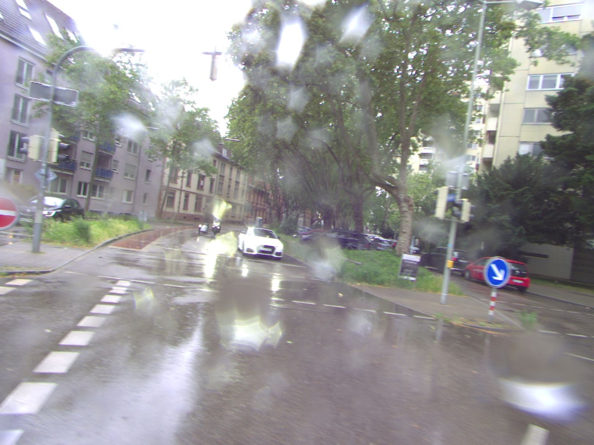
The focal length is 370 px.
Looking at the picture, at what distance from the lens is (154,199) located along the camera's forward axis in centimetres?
4740

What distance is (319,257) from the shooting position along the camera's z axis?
16065 millimetres

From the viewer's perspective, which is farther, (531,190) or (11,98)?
(11,98)

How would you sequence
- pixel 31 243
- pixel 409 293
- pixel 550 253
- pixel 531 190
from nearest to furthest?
1. pixel 31 243
2. pixel 409 293
3. pixel 531 190
4. pixel 550 253

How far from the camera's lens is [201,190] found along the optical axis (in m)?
59.3

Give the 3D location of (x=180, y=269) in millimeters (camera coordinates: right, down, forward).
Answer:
(-3246, 1268, 10149)

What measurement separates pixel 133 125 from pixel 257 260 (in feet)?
82.7

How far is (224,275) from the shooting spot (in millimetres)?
10341

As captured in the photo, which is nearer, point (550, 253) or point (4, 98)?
point (4, 98)

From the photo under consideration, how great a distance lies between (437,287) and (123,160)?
1502 inches

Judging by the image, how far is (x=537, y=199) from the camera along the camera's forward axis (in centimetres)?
2517

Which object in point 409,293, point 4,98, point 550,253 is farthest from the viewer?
point 550,253

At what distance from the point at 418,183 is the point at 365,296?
2343 inches

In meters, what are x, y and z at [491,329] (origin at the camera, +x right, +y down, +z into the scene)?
(4.19, 2.21, 7.83)

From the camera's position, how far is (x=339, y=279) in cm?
1263

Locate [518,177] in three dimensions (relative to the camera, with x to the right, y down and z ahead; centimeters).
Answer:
(1617, -319, 2685)

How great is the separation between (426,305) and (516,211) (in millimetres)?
20245

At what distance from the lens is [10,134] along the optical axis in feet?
92.5

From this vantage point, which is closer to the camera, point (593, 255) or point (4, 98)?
point (4, 98)

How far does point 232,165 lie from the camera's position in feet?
232

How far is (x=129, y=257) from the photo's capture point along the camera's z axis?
36.3 feet

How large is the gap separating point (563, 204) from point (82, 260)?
27.1 meters

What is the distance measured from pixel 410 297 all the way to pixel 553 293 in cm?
1258
